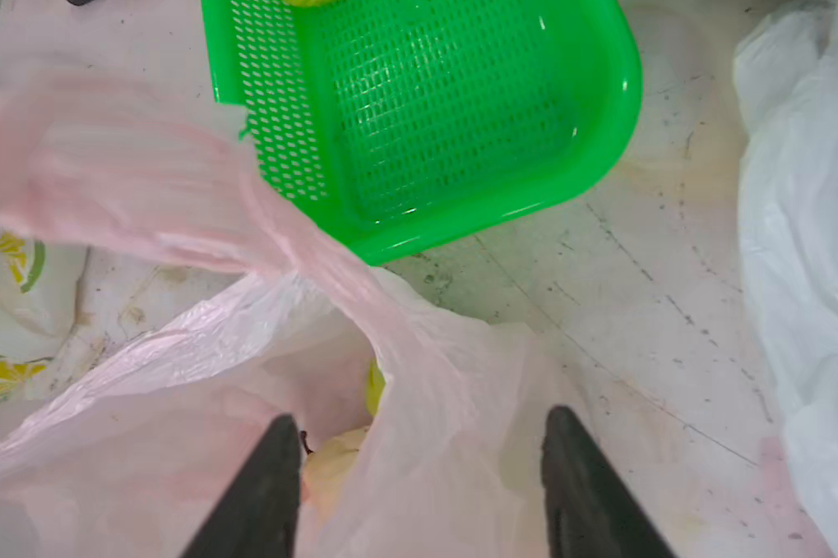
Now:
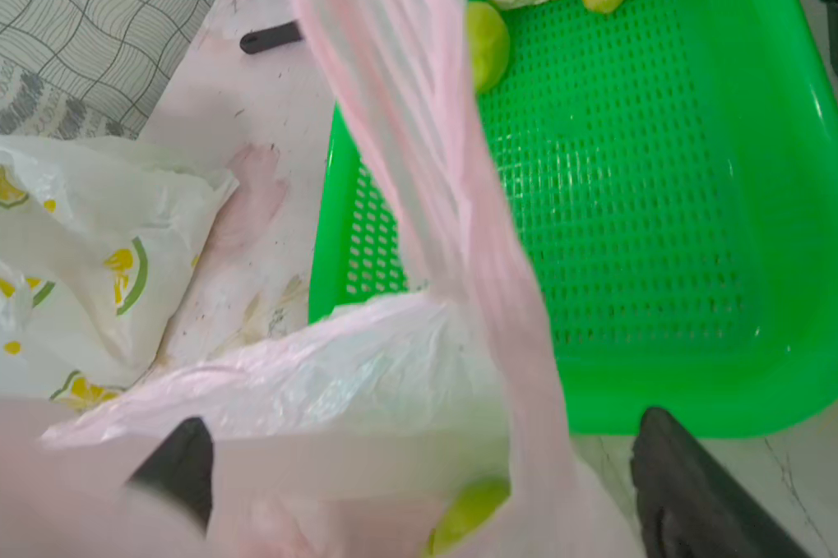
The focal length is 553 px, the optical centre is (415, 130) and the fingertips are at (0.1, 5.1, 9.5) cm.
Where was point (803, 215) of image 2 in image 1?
[589, 44]
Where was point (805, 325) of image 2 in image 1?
[598, 118]
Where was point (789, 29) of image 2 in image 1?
out of view
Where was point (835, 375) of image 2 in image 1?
[617, 141]
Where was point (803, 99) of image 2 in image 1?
out of view
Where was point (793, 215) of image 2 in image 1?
[583, 46]
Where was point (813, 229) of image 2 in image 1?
[596, 52]
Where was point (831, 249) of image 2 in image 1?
[606, 64]
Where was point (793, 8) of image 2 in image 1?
out of view
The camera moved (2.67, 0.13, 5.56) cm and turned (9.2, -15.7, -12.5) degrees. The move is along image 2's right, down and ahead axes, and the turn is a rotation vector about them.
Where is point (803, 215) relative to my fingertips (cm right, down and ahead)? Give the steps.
Same point in image 1: (589, 44)
Lens distortion: small, but non-square pixels can throw off triangulation
Estimated depth ≈ 22.9 cm
Right of the camera ≈ 16.1 cm
Down from the camera ≈ 3.3 cm
From the fingertips = (right, down, depth) - fingertips = (16.1, 3.3, 22.9) - (0.1, 5.1, 9.5) = (16.0, -1.8, 13.4) cm
If I closed now, would that point be between the fingertips? no
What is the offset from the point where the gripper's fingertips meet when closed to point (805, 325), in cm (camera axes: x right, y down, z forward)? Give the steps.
Same point in image 1: (598, 118)
Lens distortion: small, but non-square pixels can throw off triangulation
Estimated depth ≈ 20.6 cm
Right of the camera ≈ 14.6 cm
Down from the camera ≈ 6.8 cm
From the fingertips = (right, down, depth) - fingertips = (14.6, 6.8, 20.6) - (0.1, 5.1, 9.5) = (14.5, 1.7, 11.1) cm
If I closed now, would that point be between the fingertips? no
